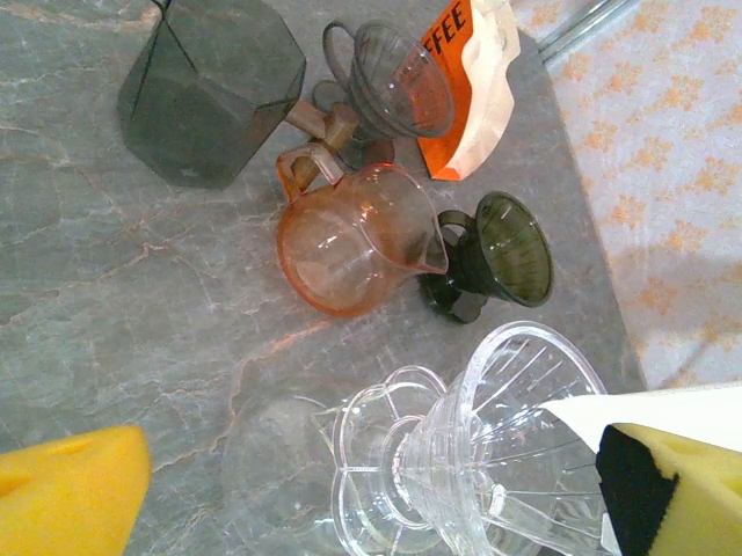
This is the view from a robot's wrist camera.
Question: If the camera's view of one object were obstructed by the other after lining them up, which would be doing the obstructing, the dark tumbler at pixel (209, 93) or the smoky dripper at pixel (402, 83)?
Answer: the dark tumbler

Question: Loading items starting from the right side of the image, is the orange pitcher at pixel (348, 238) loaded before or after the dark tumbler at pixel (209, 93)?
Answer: before

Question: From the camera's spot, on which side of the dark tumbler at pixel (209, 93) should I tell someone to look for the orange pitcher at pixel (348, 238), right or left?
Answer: right

